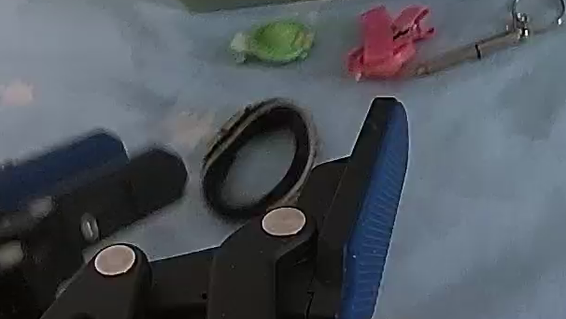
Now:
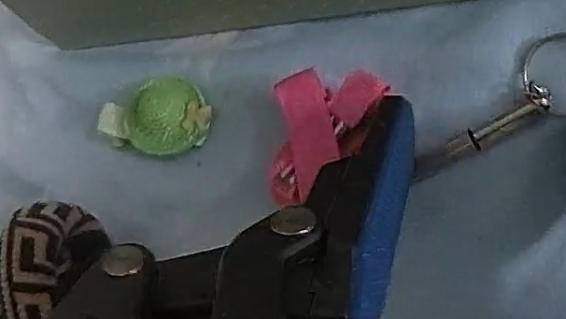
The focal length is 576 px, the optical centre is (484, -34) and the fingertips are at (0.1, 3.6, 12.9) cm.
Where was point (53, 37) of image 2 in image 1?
[189, 3]
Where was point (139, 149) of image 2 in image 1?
[260, 59]
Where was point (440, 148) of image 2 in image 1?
[454, 52]
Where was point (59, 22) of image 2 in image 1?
out of view
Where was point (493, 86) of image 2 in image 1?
[495, 20]
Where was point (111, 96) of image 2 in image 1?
[241, 30]
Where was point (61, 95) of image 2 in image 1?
[193, 36]
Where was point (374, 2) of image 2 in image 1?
out of view
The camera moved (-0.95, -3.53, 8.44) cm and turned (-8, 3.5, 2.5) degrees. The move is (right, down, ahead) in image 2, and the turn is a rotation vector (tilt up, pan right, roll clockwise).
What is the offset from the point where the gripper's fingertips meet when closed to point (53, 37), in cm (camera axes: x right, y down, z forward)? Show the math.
Match in image 1: (189, 3)
Lens distortion: too large to triangulate
Depth by eye: about 15.5 cm
Right of the camera: about -14.7 cm
Down from the camera: about 2.4 cm
Offset = (right, down, depth) - fingertips = (-14.7, 2.4, 15.5) - (0.1, 3.6, 12.9) = (-14.8, -1.2, 2.6) cm
Would closing now pinch that exact spot? no
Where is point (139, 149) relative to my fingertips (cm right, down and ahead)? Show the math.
Match in image 1: (260, 59)
Lens distortion: too large to triangulate
Depth by eye: about 12.3 cm
Right of the camera: about -8.8 cm
Down from the camera: about 4.7 cm
Offset = (right, down, depth) - fingertips = (-8.8, 4.7, 12.3) - (0.1, 3.6, 12.9) = (-8.9, 1.1, -0.6) cm
Would closing now pinch that exact spot? no
